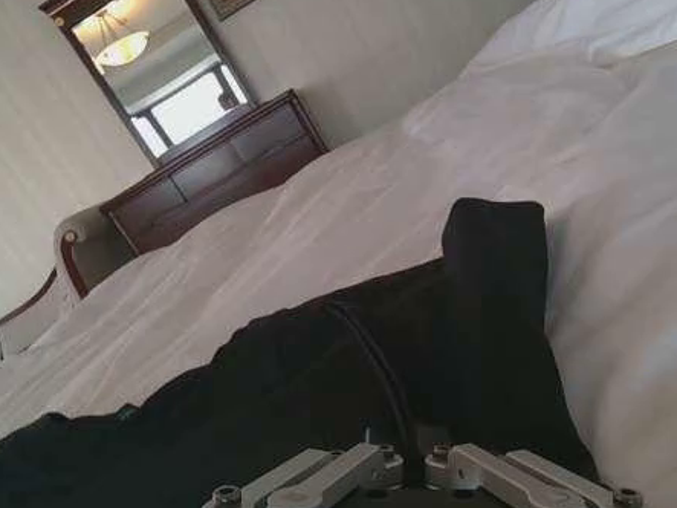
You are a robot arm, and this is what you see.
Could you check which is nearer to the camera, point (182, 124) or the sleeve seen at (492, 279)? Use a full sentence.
Of point (182, 124) and the sleeve seen at (492, 279), the one in front from the camera's view is the sleeve seen at (492, 279).
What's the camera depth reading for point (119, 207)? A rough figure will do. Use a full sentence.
Judging by eye, point (119, 207) is 3.1 m from the camera.
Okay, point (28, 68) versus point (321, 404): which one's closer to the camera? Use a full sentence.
Of point (28, 68) and point (321, 404), the camera is closer to point (321, 404).
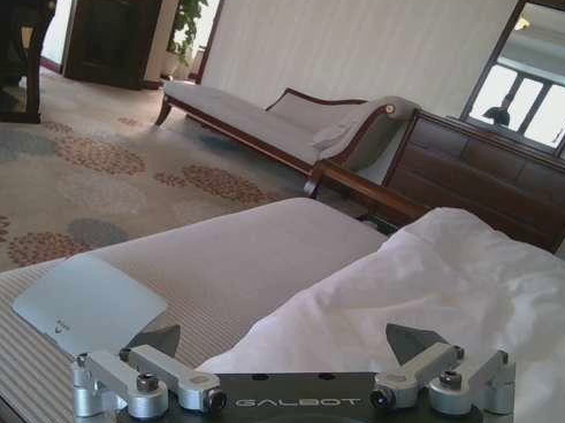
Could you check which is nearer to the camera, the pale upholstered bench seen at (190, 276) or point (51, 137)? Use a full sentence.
Of the pale upholstered bench seen at (190, 276) and point (51, 137), the one in front from the camera's view is the pale upholstered bench seen at (190, 276).
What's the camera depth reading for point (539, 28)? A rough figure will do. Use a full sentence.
Judging by eye, point (539, 28) is 3.1 m from the camera.
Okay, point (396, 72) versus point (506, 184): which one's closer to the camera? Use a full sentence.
Of point (396, 72) and point (506, 184), the camera is closer to point (506, 184).
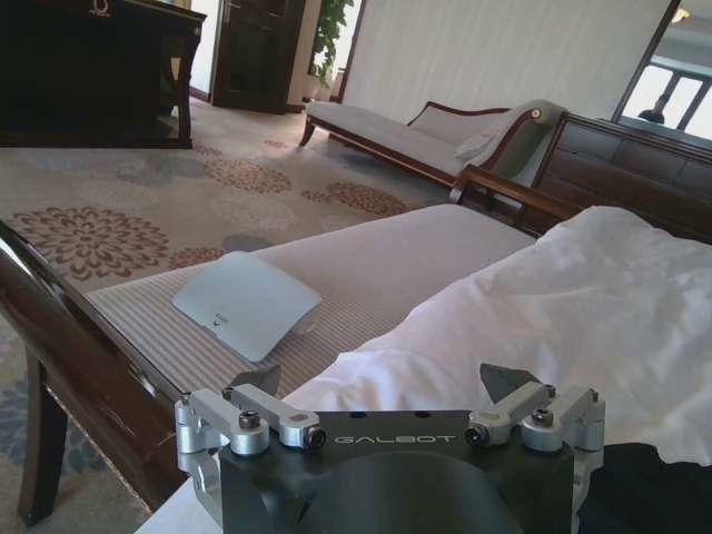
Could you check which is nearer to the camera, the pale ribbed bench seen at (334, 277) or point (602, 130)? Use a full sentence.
Of the pale ribbed bench seen at (334, 277) and point (602, 130), the one in front from the camera's view is the pale ribbed bench seen at (334, 277).
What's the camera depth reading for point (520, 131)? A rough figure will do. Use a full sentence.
Judging by eye, point (520, 131) is 2.8 m from the camera.
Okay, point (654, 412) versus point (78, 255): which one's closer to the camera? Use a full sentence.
Of point (654, 412) and point (78, 255), the camera is closer to point (654, 412).
